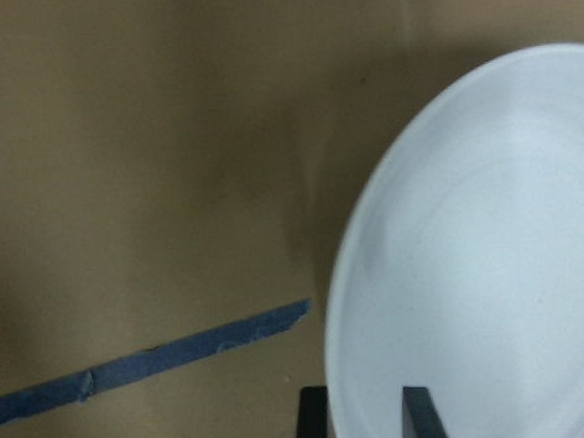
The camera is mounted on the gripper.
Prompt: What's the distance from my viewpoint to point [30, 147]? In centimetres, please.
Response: 17

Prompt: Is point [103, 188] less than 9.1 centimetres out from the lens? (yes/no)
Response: No

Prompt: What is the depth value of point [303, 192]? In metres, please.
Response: 0.20

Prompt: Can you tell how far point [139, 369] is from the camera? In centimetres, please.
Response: 20

